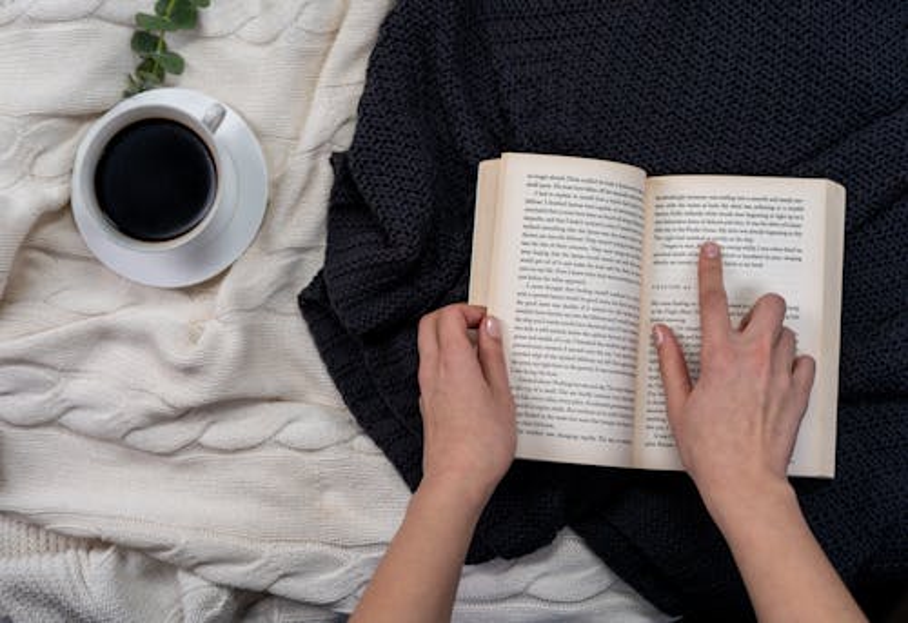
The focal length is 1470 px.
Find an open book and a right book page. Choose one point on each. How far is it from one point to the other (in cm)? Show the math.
Open book: pixel (638, 278), depth ≈ 98.6 cm
Right book page: pixel (754, 267), depth ≈ 97.7 cm
Difference in the image plane ≈ 7.6 cm
Depth difference = 98.6 − 97.7 = 0.9 cm
Distance = √(difference in the image plane² + depth difference²) = √(7.6² + 0.9²) = 7.7 cm
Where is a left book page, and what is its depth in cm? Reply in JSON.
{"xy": [565, 296], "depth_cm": 96.9}
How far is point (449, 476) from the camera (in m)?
0.899
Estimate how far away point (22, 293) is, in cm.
103.4
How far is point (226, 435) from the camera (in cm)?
103.2
